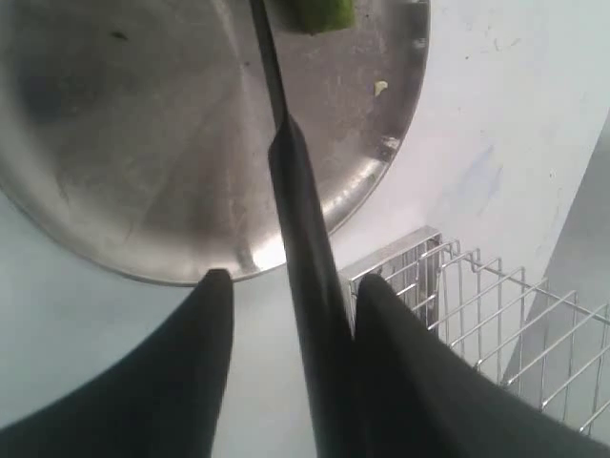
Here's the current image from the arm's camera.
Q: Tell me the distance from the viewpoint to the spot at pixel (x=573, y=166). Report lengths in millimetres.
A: 523 mm
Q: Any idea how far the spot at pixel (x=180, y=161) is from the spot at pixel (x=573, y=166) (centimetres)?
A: 45.5 cm
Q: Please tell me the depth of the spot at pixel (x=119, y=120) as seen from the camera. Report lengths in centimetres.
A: 22.6 cm
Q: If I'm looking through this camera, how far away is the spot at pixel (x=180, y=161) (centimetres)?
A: 24.9 cm
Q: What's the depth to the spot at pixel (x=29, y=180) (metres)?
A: 0.211 m
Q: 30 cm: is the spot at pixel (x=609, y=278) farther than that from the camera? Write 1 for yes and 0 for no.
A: 1
